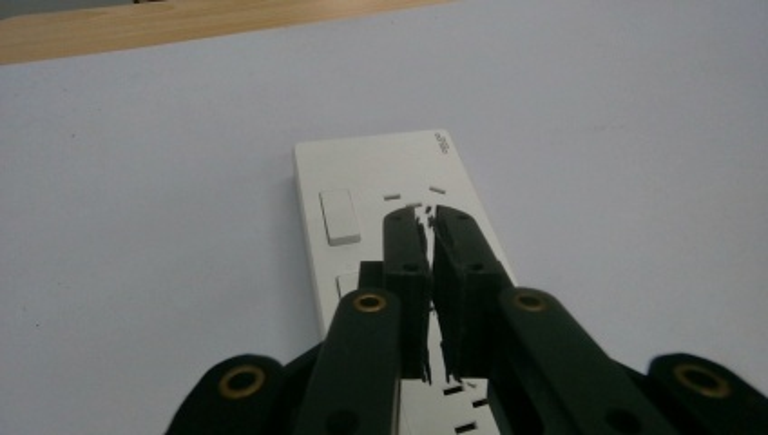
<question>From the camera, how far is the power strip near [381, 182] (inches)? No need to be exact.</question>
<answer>8 inches.</answer>
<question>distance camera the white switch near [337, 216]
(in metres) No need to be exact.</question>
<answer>About 0.18 metres from the camera.</answer>
